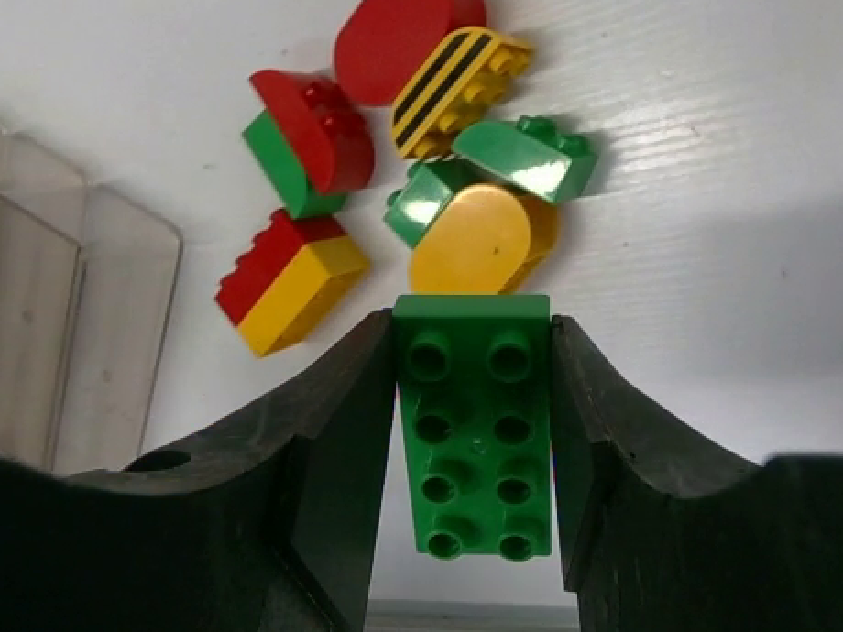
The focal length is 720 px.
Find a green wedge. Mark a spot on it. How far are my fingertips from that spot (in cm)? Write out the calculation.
Where the fingertips would meet: at (471, 334), depth ≈ 14.9 cm
Green wedge: at (530, 158), depth ≈ 26.7 cm
Forward = object depth - fingertip depth = 26.7 - 14.9 = 11.8 cm
Right of the fingertips ≈ 1.7 cm
Down from the fingertips ≈ -5.0 cm
Total distance = sqrt(forward^2 + right^2 + down^2) = sqrt(11.8^2 + 1.7^2 + (-5.0)^2) = 12.9 cm
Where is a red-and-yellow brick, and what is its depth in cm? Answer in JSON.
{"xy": [292, 284], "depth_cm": 32.4}
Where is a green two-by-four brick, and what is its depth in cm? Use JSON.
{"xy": [475, 449], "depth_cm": 15.0}
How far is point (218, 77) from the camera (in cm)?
36.5
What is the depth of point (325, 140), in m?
0.305
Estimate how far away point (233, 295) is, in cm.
34.1
